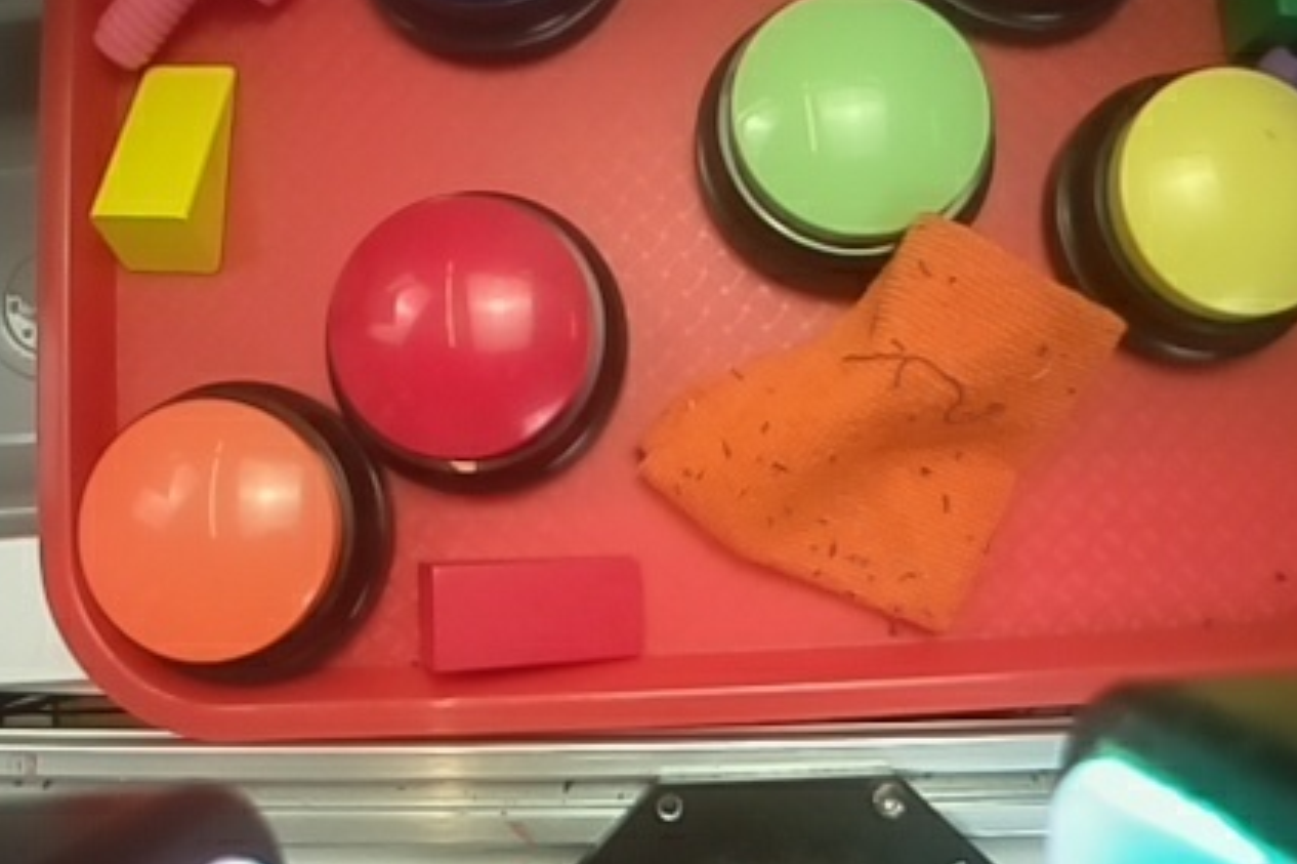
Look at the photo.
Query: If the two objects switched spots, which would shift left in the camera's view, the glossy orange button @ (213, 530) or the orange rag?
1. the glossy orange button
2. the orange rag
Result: 2
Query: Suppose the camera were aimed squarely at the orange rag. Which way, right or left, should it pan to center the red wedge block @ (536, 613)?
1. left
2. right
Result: 1
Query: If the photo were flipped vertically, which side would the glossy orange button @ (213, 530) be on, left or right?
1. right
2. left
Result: 2
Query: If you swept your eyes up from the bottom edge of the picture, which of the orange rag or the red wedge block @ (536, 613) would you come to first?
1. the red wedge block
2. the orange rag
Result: 1
